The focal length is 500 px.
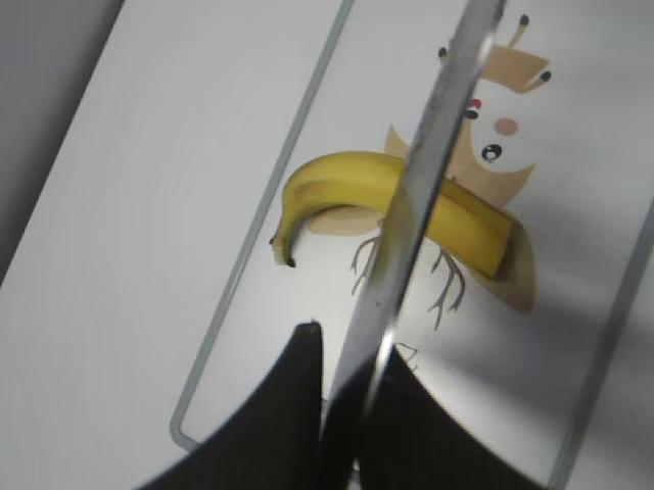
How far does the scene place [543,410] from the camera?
0.273 m

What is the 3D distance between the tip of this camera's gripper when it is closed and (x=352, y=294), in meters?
0.194

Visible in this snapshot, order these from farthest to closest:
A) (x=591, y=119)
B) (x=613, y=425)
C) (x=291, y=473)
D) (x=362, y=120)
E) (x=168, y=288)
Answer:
(x=168, y=288)
(x=362, y=120)
(x=591, y=119)
(x=613, y=425)
(x=291, y=473)

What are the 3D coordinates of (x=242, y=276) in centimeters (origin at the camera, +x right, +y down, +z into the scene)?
(-5.9, 3.1, 33.9)

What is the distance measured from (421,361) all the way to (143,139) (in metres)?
0.263

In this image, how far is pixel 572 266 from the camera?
278 millimetres

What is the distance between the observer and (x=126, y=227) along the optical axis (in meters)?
0.381

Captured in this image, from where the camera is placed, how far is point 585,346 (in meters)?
0.271

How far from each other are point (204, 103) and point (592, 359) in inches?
11.93

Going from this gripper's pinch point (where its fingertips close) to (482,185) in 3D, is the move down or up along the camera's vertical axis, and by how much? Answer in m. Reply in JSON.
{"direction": "up", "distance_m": 0.059}

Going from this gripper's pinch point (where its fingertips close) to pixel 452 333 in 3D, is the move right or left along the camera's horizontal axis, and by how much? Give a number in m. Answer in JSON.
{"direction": "right", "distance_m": 0.068}

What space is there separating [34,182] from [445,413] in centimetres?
44.5

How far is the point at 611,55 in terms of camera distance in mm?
289

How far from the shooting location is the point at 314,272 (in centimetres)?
32.3

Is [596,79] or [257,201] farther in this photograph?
[257,201]

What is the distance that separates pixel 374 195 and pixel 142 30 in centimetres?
25.4

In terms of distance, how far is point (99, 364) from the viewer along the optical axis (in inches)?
14.60

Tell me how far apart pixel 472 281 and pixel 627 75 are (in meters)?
0.145

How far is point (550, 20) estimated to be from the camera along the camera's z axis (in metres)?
0.303

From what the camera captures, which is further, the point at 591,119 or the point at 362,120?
the point at 362,120

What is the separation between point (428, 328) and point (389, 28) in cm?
19.7

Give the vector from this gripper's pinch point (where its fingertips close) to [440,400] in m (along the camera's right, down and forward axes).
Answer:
(0.061, 0.065, 0.169)

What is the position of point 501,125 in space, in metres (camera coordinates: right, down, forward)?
(0.102, -0.063, 0.302)

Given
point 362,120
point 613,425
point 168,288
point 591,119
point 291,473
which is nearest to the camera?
point 291,473

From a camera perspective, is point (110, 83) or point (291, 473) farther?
point (110, 83)

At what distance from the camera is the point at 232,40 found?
374mm

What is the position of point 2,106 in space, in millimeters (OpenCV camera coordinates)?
(-249, -94, 384)
